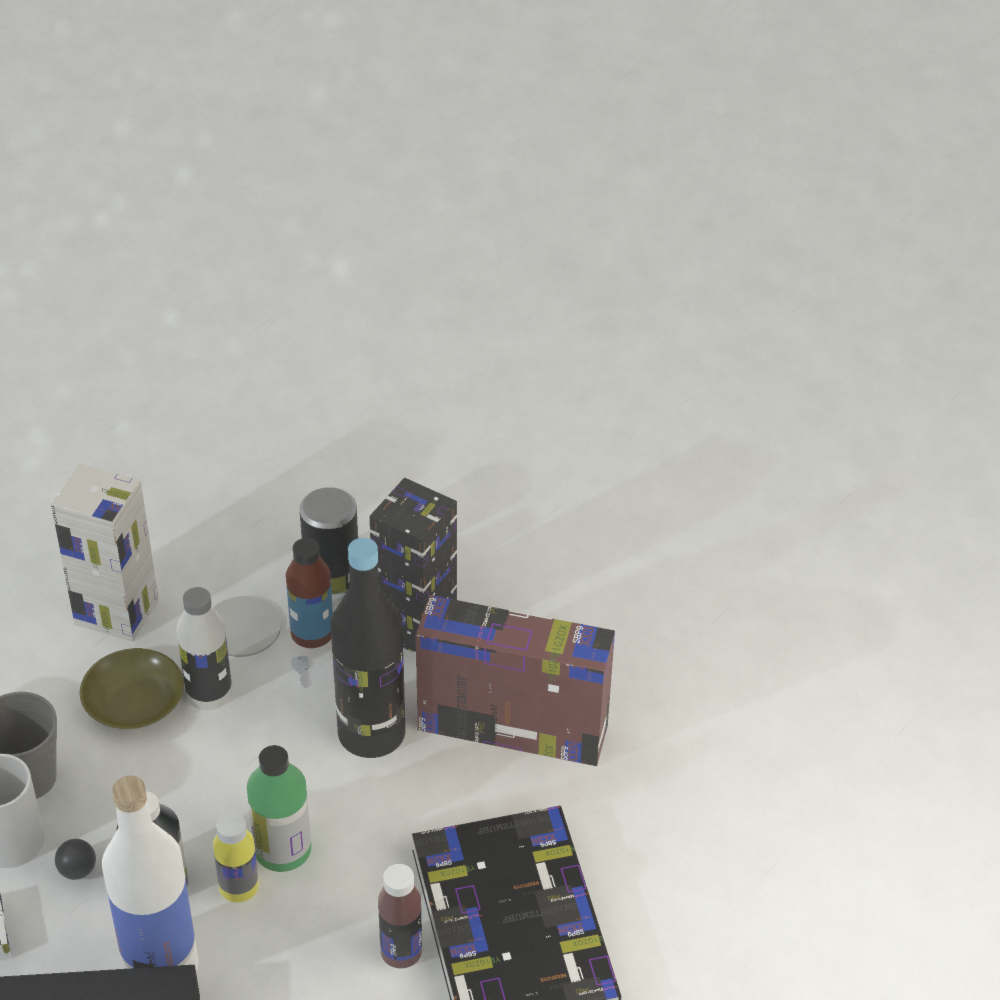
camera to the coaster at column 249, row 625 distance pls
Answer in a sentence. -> The camera sees the coaster at column 249, row 625 at a depth of 2.54 m.
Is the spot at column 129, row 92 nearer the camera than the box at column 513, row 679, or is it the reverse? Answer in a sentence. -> Looking at the spot at column 129, row 92 and the box at column 513, row 679, the camera sits closer to the box at column 513, row 679.
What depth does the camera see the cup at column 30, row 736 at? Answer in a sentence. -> Measured from the camera, the cup at column 30, row 736 is 2.38 m away.
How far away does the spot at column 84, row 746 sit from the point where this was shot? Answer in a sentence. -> The camera sees the spot at column 84, row 746 at a depth of 2.42 m.
